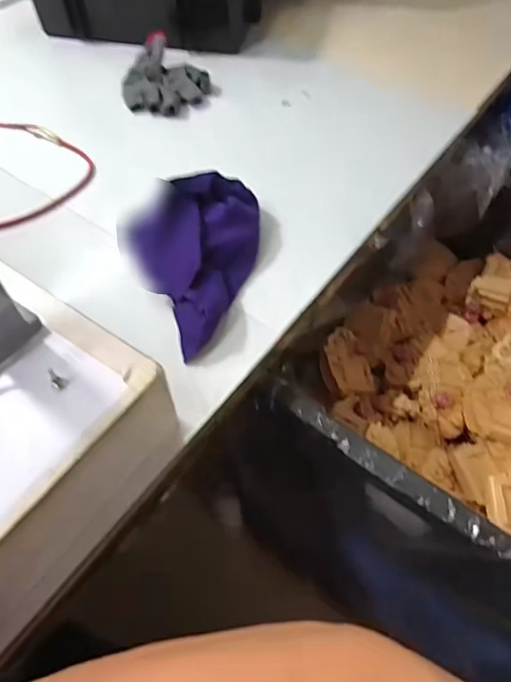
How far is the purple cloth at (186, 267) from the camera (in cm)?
41.2
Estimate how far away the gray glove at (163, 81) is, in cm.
56.8
